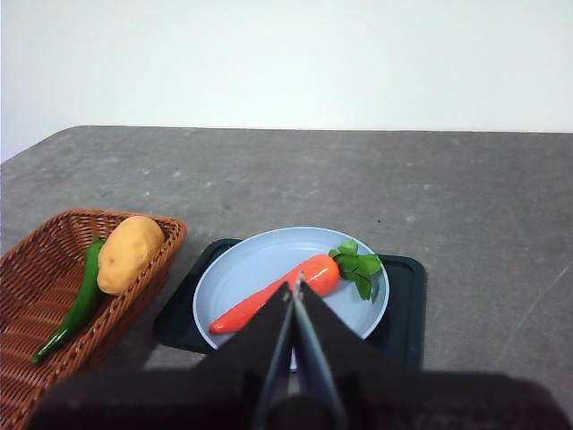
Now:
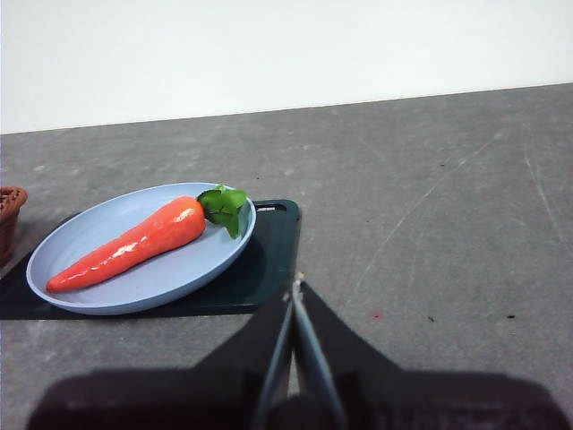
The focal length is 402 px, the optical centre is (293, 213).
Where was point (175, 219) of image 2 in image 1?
[314, 277]
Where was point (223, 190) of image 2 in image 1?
[358, 252]
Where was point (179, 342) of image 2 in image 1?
hidden
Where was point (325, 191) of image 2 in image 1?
[450, 250]
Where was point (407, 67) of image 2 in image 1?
[544, 101]
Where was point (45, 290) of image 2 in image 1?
[208, 333]
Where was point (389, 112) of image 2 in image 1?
[518, 150]
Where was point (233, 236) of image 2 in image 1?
[363, 297]
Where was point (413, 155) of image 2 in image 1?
[545, 217]
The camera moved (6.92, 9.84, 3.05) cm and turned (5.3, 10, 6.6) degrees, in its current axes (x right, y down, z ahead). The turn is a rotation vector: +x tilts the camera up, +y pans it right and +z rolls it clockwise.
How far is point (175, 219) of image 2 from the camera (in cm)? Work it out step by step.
In image 1: (314, 277)
Lens distortion: small
With the camera's turn undone = (314, 277) rotated by (-5.3, -10, -6.6) degrees = (253, 317)
Disparity in y = 317 - 219 = 98 px
Pixels from centre = 317 - 213 = 104 px
Depth = (focal length * move down - pixels from centre * move ahead) / disparity = (402 * 9.84 - 104 * 3.05) / 98 = (3955.68 - 317.2) / 98 = 3638.48 / 98 = 37.1 cm
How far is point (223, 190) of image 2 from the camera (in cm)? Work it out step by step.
In image 1: (358, 252)
Lens distortion: small
With the camera's turn undone = (358, 252) rotated by (-5.3, -10, -6.6) degrees = (294, 285)
Disparity in y = 285 - 190 = 95 px
Pixels from centre = 285 - 213 = 72 px
Depth = (focal length * move down - pixels from centre * move ahead) / disparity = (402 * 9.84 - 72 * 3.05) / 95 = (3955.68 - 219.6) / 95 = 3736.08 / 95 = 39.3 cm
